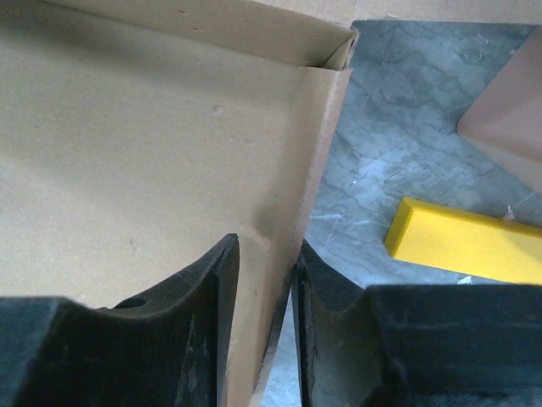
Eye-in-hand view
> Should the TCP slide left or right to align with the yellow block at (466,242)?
Right.
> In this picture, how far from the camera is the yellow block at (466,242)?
~15.9 centimetres.
